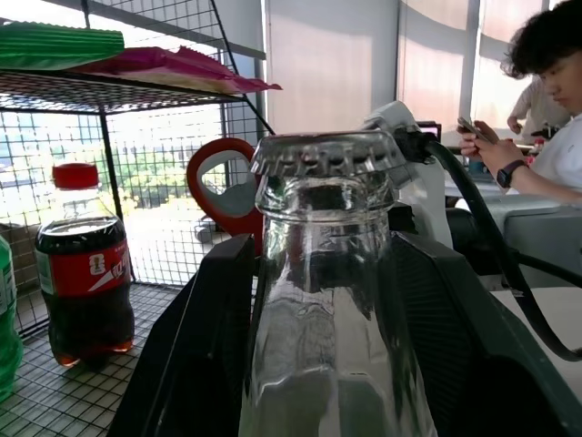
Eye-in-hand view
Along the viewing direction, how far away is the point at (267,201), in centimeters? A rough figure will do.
9 centimeters
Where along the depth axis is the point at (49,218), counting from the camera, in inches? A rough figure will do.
10 inches
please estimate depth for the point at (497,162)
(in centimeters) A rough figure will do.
95 centimeters
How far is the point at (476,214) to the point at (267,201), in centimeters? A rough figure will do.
10 centimeters
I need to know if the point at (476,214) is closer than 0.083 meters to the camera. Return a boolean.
false
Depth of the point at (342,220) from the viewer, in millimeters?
82 millimeters
